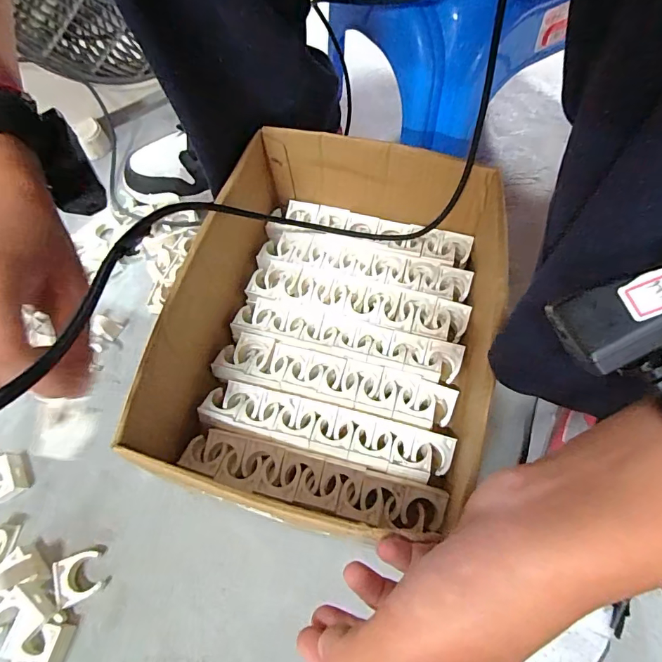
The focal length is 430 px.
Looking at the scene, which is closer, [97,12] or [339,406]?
[339,406]

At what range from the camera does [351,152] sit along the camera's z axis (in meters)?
0.39

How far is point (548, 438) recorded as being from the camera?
32.5cm

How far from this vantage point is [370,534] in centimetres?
23.5

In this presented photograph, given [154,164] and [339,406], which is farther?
[154,164]

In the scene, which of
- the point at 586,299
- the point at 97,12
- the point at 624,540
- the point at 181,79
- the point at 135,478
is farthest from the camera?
the point at 97,12

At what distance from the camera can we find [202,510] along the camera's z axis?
0.36m

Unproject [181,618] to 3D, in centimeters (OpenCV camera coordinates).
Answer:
(-11.0, 21.3, 32.6)

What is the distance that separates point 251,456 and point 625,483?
0.27m

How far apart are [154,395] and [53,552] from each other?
17.2cm

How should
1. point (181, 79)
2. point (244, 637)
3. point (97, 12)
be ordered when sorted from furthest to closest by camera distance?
point (97, 12) → point (244, 637) → point (181, 79)

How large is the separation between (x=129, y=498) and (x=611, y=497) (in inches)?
14.16

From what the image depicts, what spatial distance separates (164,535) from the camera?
35.1 centimetres

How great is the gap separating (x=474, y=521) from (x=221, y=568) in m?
0.26

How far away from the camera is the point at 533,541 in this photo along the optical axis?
0.435 ft

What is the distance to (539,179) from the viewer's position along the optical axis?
51.2 cm

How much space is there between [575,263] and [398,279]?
227 millimetres

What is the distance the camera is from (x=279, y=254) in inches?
16.89

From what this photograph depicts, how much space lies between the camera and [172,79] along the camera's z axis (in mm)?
269

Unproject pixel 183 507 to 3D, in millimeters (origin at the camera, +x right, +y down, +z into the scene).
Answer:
(-120, 143, 358)

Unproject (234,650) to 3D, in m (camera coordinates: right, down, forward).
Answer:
(-0.069, 0.230, 0.315)

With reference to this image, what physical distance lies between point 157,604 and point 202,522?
62 millimetres

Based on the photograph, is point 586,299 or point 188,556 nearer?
point 586,299
